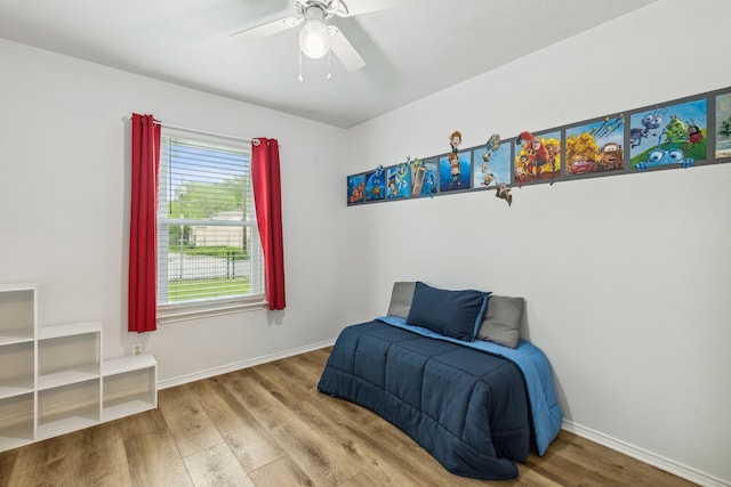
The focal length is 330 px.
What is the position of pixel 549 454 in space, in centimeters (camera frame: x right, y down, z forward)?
(110, 126, 199)

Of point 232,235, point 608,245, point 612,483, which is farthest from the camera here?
point 232,235

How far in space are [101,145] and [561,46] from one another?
11.2 ft

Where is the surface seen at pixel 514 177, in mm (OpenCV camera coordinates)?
(1117, -497, 2502)

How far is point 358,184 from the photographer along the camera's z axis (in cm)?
391

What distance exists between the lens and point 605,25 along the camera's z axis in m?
2.06

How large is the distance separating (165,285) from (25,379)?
102 centimetres

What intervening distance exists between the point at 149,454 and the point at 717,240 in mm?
3353

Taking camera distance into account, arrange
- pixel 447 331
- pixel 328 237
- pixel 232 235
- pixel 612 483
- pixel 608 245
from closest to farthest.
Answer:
pixel 612 483 < pixel 608 245 < pixel 447 331 < pixel 232 235 < pixel 328 237

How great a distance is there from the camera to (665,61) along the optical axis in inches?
73.2

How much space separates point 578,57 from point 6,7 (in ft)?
11.4

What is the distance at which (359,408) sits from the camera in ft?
8.22

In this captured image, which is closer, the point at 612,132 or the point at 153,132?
the point at 612,132

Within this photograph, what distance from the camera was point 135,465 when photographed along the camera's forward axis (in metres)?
1.88

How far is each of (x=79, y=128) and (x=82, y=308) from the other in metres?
1.34

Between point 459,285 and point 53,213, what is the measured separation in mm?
3132

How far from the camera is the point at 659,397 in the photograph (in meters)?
1.89

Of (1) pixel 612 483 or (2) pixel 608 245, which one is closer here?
(1) pixel 612 483

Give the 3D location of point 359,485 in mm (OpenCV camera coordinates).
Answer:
(-33, 1257, 1732)

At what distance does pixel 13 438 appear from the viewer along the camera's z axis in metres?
2.10

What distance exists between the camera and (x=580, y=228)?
217 centimetres

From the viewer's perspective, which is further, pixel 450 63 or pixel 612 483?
pixel 450 63

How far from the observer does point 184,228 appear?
9.84 feet
